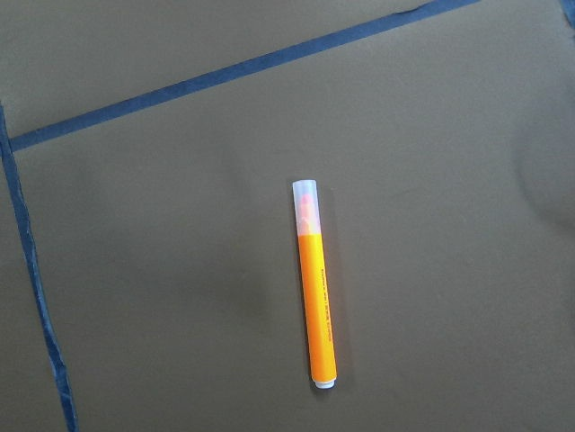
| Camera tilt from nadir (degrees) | 6 degrees |
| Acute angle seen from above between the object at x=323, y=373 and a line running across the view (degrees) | 84 degrees |
